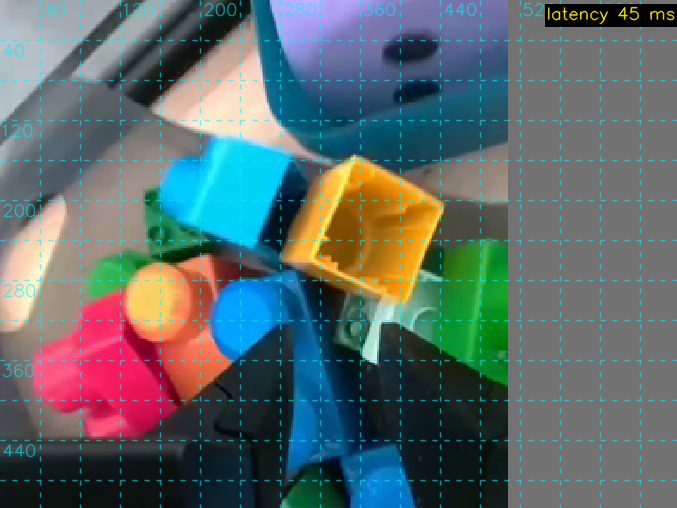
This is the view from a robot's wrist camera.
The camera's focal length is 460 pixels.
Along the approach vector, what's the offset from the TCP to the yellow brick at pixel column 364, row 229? Approximately 0.043 m.
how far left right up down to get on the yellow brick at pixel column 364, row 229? Right: 0.013 m; up: 0.014 m.
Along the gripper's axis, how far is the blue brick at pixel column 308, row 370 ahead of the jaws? Approximately 0.018 m.
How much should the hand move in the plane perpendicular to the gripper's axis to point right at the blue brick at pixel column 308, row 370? Left: 0.005 m; down: 0.021 m.
